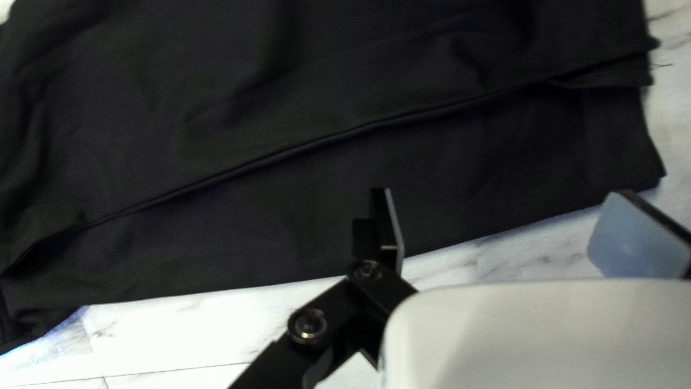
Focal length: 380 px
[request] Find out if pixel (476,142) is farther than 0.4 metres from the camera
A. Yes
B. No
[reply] B. No
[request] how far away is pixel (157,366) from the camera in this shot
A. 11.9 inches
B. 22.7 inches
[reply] A. 11.9 inches
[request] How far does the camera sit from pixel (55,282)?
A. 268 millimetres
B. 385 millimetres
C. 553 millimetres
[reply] A. 268 millimetres
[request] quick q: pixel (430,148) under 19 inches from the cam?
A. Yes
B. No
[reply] A. Yes
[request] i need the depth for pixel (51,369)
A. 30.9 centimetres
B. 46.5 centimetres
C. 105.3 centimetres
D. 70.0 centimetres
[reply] A. 30.9 centimetres
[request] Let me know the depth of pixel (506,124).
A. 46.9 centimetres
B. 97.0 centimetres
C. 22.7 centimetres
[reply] C. 22.7 centimetres
